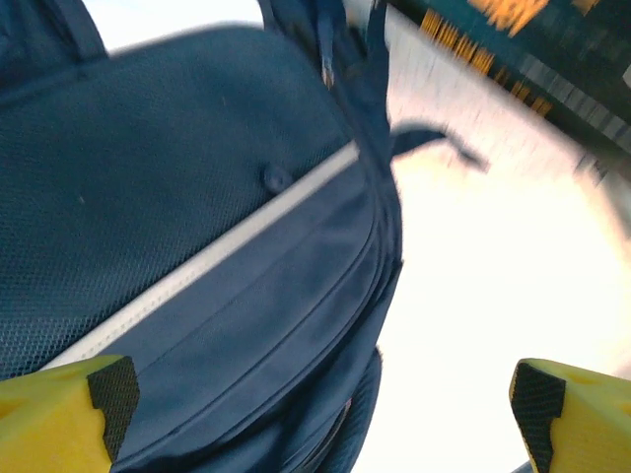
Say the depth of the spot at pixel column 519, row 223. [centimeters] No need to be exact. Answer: The camera is 39 centimeters from the spot at pixel column 519, row 223.
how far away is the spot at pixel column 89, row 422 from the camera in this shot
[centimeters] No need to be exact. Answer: It's about 8 centimeters away.
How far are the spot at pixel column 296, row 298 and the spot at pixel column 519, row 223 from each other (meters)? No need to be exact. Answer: Looks like 0.29 meters.
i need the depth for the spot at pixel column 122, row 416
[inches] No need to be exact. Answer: That's 4 inches.
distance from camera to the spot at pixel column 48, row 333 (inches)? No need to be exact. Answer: The spot at pixel column 48, row 333 sits about 6 inches away.
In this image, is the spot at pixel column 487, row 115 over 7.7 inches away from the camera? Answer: yep
